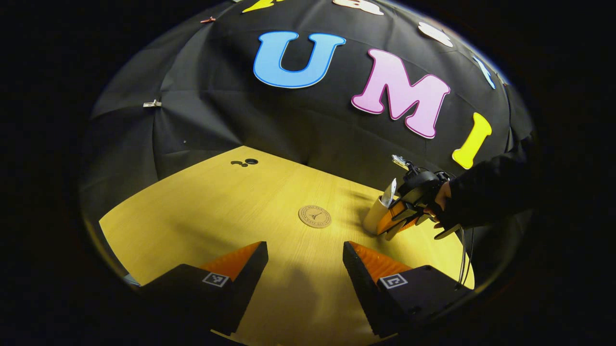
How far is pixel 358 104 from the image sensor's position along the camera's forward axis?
18.00 inches

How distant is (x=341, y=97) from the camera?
1.507ft

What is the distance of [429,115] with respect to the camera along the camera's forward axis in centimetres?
39.7

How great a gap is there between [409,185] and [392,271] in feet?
0.745

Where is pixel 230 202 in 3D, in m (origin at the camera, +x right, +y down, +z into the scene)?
(-0.198, 0.070, 0.351)

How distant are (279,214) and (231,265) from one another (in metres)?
0.277

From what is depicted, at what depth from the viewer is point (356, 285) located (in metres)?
0.092

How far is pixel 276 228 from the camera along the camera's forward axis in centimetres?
32.2

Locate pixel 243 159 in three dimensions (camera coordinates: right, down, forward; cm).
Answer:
(-25.4, -8.2, 56.5)

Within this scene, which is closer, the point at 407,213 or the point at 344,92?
the point at 407,213

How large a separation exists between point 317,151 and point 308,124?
127 millimetres

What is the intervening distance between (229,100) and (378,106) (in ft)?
1.923

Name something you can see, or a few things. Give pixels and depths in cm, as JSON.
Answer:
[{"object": "coaster", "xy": [314, 216], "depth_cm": 39.3}]

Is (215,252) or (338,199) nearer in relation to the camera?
(215,252)

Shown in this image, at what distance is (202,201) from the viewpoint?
315mm

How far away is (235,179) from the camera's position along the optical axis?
0.438m

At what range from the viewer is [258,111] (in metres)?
0.544

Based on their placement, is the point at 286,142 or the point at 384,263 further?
the point at 286,142
